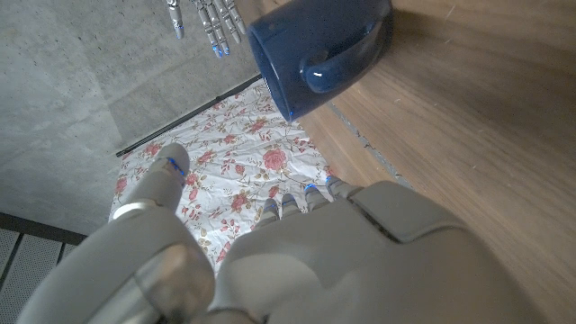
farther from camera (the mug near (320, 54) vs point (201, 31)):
point (201, 31)
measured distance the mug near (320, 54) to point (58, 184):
156 cm
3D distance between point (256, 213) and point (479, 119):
53 cm
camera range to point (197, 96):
104 cm
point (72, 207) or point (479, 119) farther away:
point (72, 207)
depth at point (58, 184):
108 cm
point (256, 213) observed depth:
59 cm
